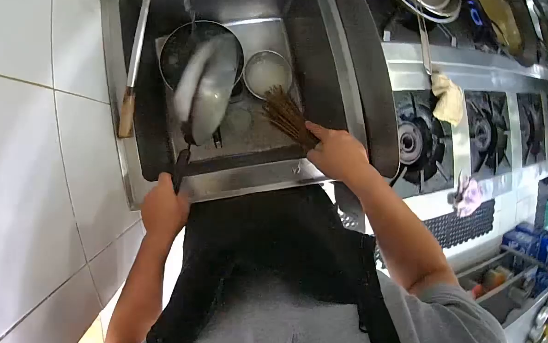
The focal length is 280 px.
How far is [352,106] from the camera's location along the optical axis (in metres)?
0.684

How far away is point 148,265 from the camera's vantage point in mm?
439

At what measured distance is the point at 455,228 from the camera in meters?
1.789

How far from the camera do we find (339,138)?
539mm

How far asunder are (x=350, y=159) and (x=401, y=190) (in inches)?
14.21

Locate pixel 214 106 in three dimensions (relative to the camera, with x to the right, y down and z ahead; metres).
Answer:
(-0.154, -0.173, 0.729)

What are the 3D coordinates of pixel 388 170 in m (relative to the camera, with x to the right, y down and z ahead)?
(0.256, -0.004, 0.593)

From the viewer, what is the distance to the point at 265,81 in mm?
1019

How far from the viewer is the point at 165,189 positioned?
0.529 m

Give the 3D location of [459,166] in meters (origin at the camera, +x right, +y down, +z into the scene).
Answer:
(0.624, -0.022, 0.797)

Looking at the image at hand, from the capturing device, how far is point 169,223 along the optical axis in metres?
0.494

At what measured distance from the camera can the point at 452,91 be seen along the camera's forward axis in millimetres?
737

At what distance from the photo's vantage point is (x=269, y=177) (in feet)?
2.136
